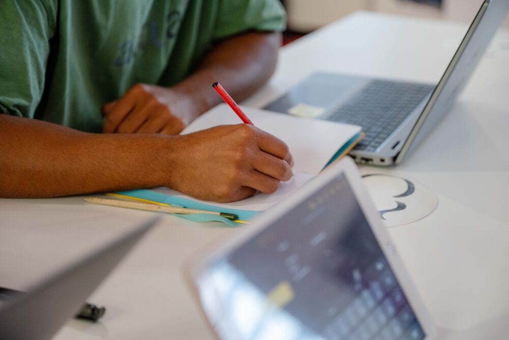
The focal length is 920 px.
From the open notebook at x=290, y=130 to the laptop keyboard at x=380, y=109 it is 16.1 cm.
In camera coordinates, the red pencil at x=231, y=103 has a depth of 104.8 cm.
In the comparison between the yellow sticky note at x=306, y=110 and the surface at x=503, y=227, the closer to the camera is the surface at x=503, y=227.
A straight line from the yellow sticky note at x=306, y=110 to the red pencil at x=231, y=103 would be 21.8 cm long.
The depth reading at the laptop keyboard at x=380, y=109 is 122.9 cm.
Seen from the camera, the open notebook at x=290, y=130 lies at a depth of 113.2 cm.
